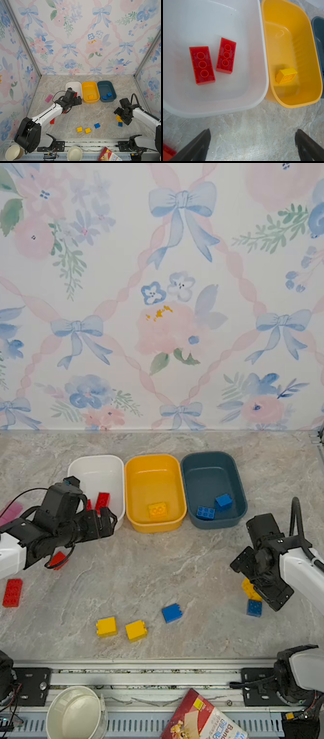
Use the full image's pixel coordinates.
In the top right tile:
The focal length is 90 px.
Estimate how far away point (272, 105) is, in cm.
24.2
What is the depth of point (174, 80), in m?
0.15
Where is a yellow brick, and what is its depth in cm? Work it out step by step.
Position in the image: (286, 75)
Edges: (275, 78), (297, 72)
Apparent span = sqrt((297 - 275)**2 + (78 - 72)**2) = 23 px
True span ~ 5.9 cm
Depth = focal length * true span / apparent span = 90 * 5.9 / 23 = 23.1 cm
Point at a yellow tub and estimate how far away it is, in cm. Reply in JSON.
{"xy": [300, 104], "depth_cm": 19.2}
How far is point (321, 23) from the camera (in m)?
0.30
